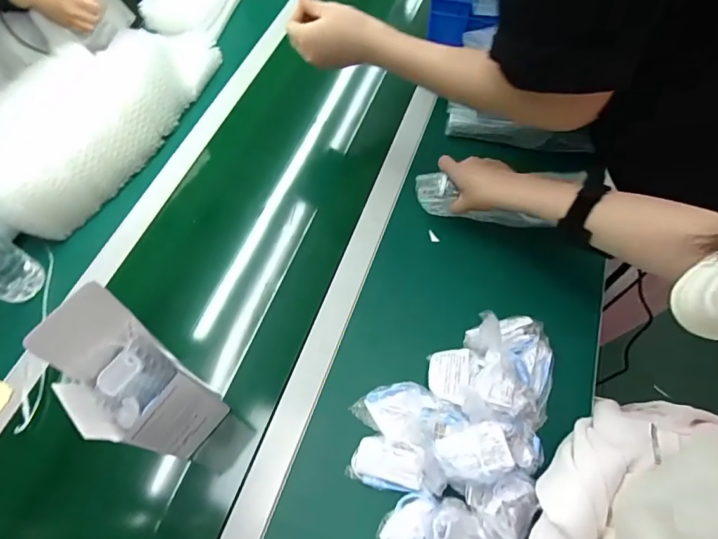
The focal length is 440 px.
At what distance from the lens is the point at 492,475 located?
444 millimetres

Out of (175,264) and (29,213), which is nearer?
(29,213)

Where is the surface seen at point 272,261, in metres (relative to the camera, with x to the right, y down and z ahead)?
(-0.211, -0.019, 1.044)

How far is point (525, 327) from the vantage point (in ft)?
1.807

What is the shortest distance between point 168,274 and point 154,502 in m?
0.548

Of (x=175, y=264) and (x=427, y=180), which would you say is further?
(x=175, y=264)

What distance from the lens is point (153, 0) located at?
81.6cm

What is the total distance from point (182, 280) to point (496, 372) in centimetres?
90.0

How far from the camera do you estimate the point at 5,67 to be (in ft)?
2.590

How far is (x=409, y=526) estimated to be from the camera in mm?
454

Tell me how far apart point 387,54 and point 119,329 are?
39.3 centimetres

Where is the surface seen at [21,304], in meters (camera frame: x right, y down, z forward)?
(-0.480, 0.050, 0.587)

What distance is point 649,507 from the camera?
0.873 feet

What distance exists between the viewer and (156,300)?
112.8cm

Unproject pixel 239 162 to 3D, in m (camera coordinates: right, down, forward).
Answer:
(-0.282, -0.251, 0.995)

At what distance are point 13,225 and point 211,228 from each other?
1.798 feet

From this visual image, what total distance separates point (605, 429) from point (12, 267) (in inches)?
28.97

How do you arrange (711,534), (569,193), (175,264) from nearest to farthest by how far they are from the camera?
(711,534), (569,193), (175,264)

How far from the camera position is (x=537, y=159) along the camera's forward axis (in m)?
0.717

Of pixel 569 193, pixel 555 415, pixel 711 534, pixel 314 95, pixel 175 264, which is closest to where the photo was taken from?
pixel 711 534

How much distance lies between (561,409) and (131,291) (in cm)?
99.7

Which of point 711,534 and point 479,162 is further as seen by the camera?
point 479,162

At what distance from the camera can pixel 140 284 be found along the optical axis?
1105mm
